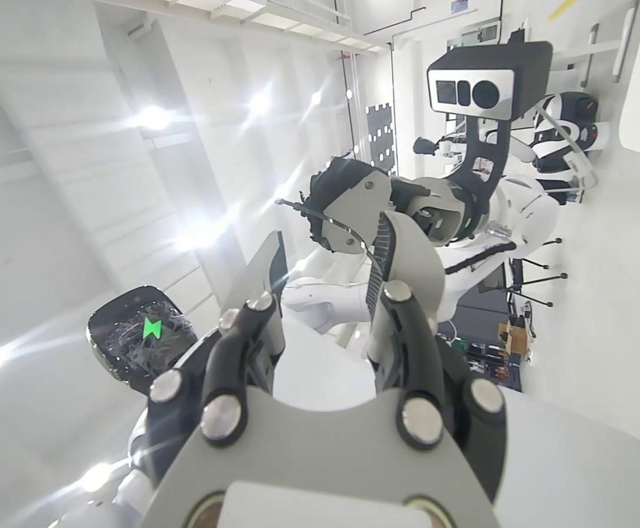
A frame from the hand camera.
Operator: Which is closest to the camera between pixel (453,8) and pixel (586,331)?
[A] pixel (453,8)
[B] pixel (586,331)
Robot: [B] pixel (586,331)
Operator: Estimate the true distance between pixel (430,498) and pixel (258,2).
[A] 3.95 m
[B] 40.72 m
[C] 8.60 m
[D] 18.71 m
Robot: [A] 3.95 m
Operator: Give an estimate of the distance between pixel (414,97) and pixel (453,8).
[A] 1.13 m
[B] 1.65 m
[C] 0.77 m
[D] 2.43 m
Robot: [B] 1.65 m
